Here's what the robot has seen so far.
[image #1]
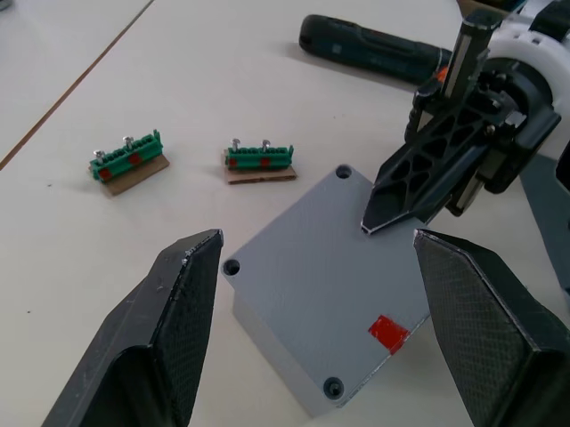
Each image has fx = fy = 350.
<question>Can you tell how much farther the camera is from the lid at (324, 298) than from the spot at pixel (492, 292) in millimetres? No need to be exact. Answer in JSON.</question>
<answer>{"answer_mm": 73}</answer>
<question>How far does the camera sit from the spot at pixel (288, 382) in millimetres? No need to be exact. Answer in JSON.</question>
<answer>{"answer_mm": 175}</answer>
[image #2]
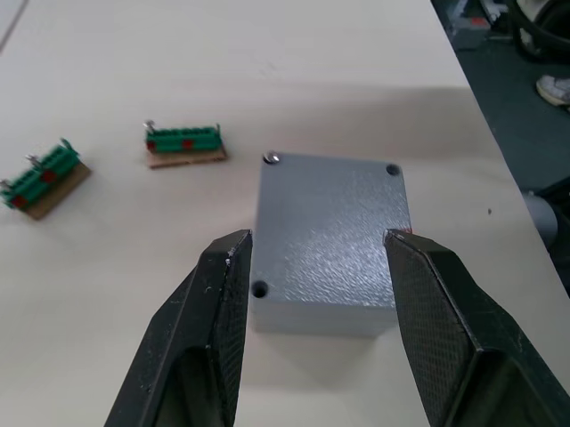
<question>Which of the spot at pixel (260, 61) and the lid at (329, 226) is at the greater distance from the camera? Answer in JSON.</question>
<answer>{"answer": "spot at pixel (260, 61)"}</answer>
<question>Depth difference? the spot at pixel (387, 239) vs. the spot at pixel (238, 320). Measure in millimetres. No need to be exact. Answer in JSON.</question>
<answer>{"answer_mm": 24}</answer>
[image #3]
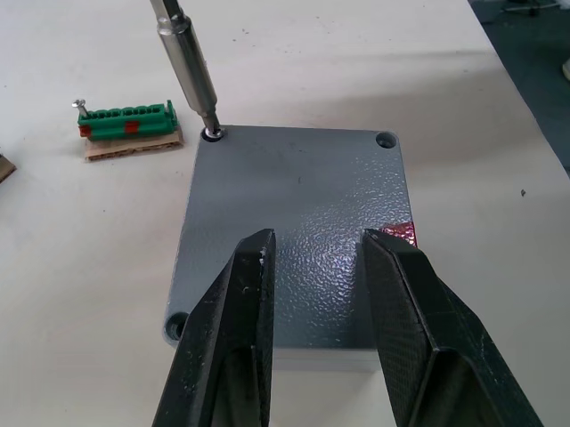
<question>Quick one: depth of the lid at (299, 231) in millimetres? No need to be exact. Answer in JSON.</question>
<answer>{"answer_mm": 106}</answer>
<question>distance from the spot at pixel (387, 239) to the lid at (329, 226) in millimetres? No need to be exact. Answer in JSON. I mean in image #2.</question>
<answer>{"answer_mm": 61}</answer>
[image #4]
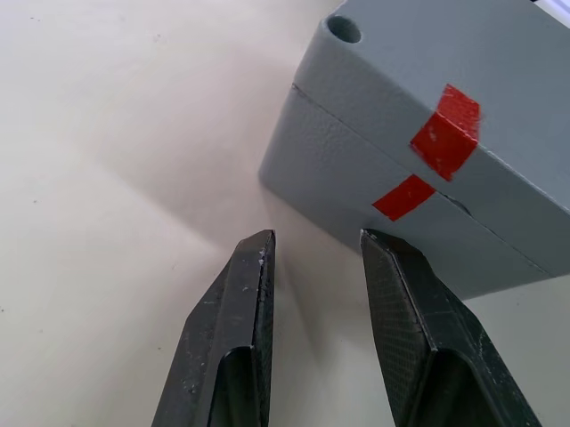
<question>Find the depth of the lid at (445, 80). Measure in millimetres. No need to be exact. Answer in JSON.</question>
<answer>{"answer_mm": 65}</answer>
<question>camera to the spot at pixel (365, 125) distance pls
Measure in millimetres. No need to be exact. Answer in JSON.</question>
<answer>{"answer_mm": 68}</answer>
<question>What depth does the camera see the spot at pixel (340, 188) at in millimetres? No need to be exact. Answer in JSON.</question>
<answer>{"answer_mm": 88}</answer>
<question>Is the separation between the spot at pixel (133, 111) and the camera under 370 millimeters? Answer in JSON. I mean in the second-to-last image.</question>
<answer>{"answer": true}</answer>
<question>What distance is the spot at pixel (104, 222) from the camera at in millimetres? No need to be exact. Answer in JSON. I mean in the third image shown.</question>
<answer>{"answer_mm": 171}</answer>
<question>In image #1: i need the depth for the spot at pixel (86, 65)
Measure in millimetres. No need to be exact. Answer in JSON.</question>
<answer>{"answer_mm": 298}</answer>
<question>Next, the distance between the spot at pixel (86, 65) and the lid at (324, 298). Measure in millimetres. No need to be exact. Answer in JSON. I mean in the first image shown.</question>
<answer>{"answer_mm": 292}</answer>
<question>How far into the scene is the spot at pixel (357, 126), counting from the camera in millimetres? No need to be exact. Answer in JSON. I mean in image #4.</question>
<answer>{"answer_mm": 70}</answer>
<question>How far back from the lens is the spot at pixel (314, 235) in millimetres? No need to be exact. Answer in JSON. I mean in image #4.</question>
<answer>{"answer_mm": 107}</answer>
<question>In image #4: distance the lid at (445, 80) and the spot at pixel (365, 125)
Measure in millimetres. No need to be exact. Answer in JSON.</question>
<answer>{"answer_mm": 16}</answer>
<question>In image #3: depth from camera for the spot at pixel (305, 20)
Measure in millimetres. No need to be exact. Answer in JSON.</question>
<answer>{"answer_mm": 260}</answer>
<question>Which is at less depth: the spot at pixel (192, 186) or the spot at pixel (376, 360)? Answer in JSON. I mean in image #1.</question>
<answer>{"answer": "spot at pixel (376, 360)"}</answer>
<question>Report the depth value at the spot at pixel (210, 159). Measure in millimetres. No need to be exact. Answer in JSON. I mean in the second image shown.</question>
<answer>{"answer_mm": 236}</answer>
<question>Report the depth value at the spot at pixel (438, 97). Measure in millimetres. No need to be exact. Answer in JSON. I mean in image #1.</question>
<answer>{"answer_mm": 158}</answer>
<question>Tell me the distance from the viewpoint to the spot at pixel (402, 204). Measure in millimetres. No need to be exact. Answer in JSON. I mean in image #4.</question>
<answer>{"answer_mm": 80}</answer>
